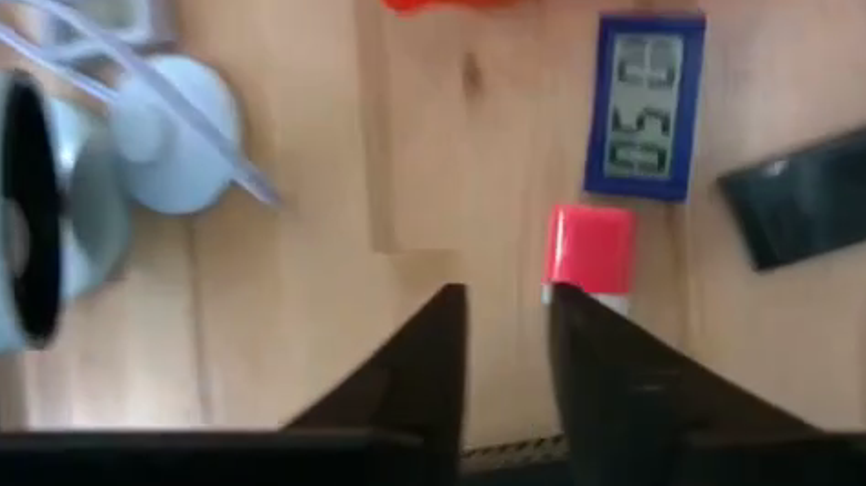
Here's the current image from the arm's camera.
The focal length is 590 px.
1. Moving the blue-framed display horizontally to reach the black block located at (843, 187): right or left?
Right
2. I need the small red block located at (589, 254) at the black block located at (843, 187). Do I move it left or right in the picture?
Right
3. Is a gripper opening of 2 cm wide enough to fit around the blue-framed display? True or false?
False
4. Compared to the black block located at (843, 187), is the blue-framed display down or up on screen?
Up
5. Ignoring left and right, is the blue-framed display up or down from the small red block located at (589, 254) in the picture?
Up
